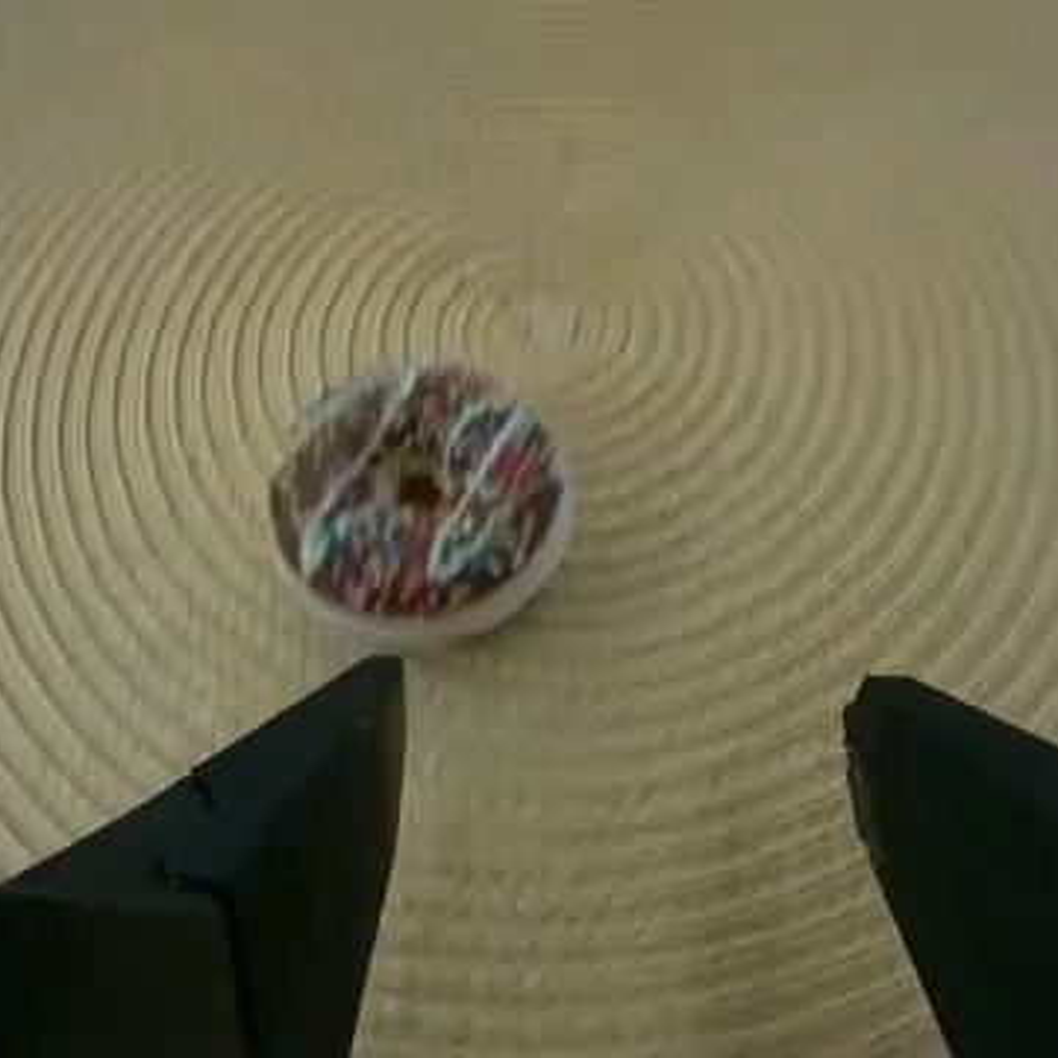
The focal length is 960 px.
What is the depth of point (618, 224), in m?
0.200
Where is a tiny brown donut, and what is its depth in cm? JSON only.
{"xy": [418, 483], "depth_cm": 14.8}
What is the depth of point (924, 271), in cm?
19.1
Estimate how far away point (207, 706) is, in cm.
15.1
